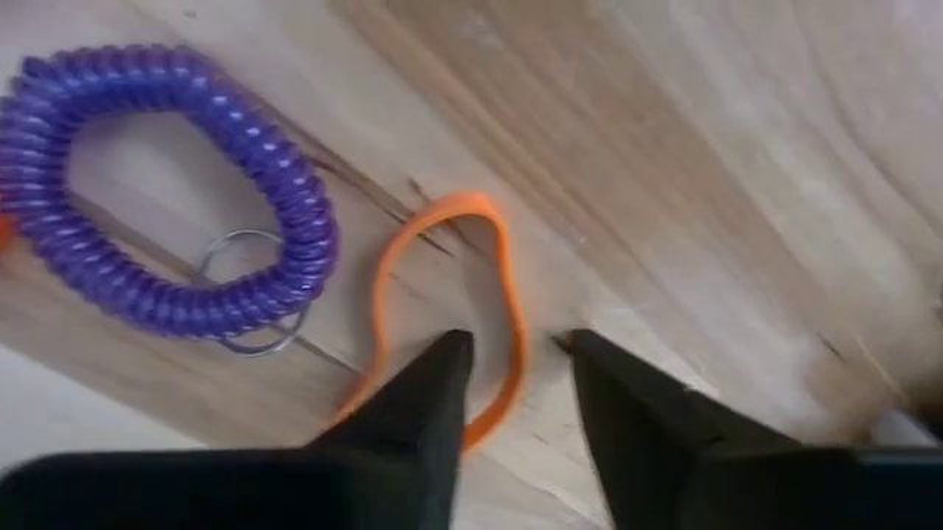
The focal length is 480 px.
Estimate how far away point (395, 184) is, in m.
0.08
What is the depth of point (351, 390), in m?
0.10
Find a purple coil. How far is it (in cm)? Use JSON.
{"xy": [86, 83], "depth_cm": 6.4}
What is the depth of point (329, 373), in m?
0.10
